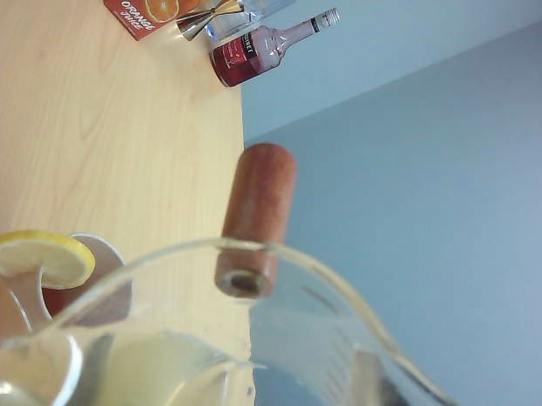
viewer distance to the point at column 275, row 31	32.1 inches
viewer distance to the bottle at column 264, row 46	32.0 inches
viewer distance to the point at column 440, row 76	75.5 inches
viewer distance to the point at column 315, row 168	80.4 inches
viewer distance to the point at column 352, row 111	82.9 inches
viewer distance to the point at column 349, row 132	80.6 inches
